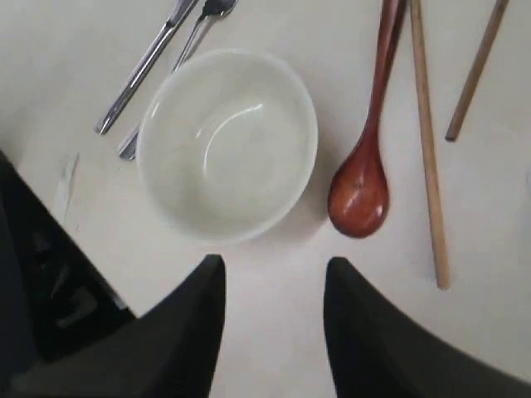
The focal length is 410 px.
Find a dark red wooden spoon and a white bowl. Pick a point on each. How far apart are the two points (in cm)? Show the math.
Dark red wooden spoon: at (358, 196), depth ~ 26.0 cm
White bowl: at (227, 148), depth ~ 31.9 cm
Offset in the image plane ~ 9.5 cm
Depth offset = 31.9 - 26.0 = 5.9 cm
Total distance = sqrt(offset in the image plane**2 + depth offset**2) = sqrt(9.5**2 + 5.9**2) = 11.2 cm
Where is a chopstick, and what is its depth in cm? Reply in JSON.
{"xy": [419, 51], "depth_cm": 28.2}
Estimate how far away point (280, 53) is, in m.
0.317
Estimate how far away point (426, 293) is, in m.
0.259
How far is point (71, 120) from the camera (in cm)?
38.1
